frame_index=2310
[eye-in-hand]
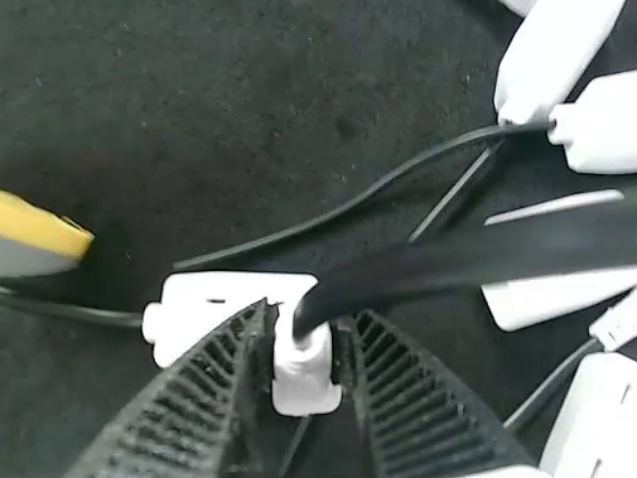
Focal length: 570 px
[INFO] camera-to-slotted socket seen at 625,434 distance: 5.8 inches
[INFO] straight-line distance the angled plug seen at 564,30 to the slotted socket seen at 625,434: 4.7 inches
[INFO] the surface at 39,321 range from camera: 7.6 inches
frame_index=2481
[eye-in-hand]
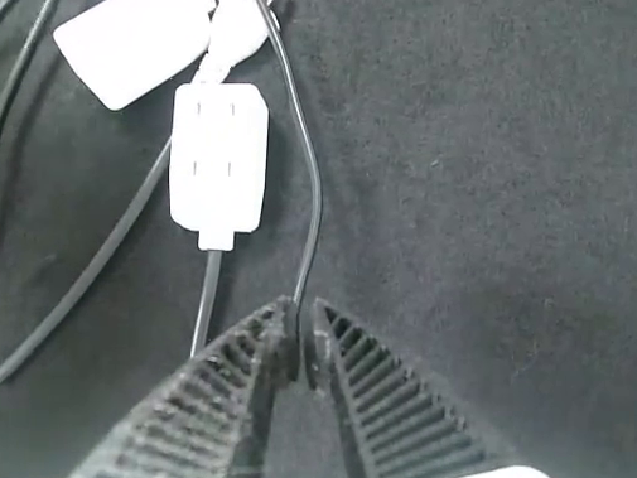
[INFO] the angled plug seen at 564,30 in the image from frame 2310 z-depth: 6.9 inches
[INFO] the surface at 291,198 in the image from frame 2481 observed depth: 8.2 inches
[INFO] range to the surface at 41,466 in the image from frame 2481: 7.7 inches
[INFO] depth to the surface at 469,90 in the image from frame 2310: 7.9 inches
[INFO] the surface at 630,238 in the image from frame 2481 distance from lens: 7.6 inches
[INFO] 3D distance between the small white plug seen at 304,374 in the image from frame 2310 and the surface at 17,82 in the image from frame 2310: 6.8 inches
